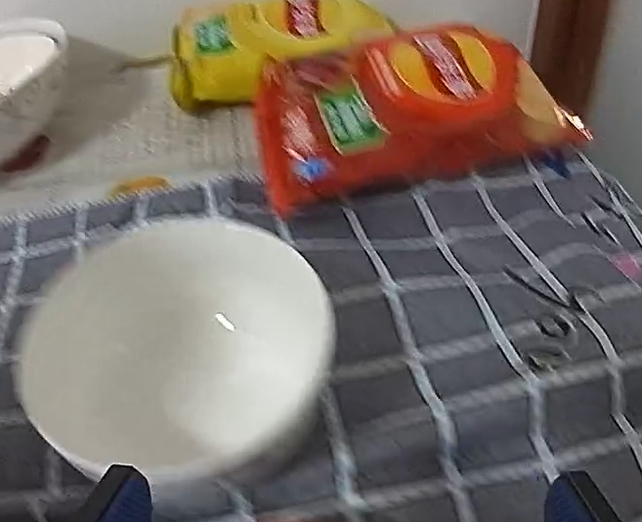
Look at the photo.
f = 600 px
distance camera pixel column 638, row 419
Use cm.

I'd say 24.1 cm.

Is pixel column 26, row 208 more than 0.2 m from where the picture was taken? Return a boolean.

true

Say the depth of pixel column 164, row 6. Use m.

Looks like 0.492 m.

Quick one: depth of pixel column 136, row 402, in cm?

Looks like 24.3 cm.

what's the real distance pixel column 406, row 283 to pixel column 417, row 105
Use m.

Around 0.109 m, point to point.

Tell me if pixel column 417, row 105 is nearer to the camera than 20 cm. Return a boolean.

false

